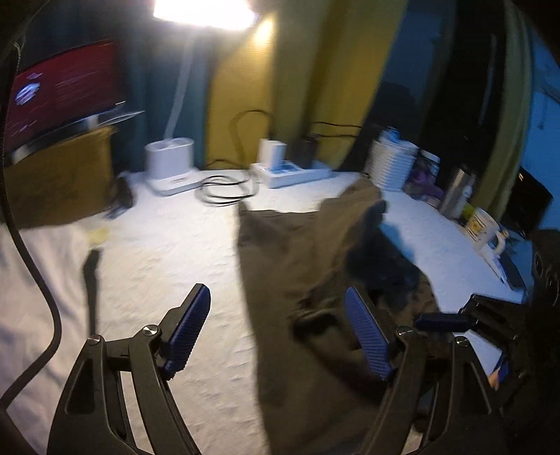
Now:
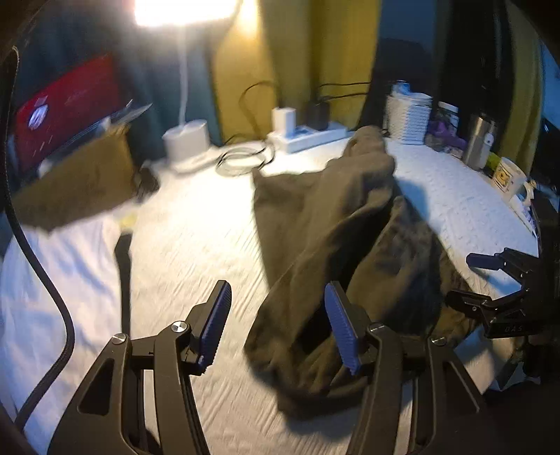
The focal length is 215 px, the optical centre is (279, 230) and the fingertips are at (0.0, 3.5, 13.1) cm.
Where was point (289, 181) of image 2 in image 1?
[275, 219]
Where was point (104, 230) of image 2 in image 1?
[73, 241]
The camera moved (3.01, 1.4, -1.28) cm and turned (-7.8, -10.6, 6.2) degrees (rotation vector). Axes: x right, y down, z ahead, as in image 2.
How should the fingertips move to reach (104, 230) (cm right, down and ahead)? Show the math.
Same point in image 1: (73, 241)
Lens distortion: too large to triangulate
Depth by eye: about 21.2 cm
Right of the camera: about -22.8 cm
Down from the camera: about -0.1 cm
Offset = (right, down, depth) - fingertips = (-22.8, -0.1, 21.2) - (0.0, 3.5, 13.1) = (-22.8, -3.6, 8.1) cm
Would closing now pinch that exact spot? no
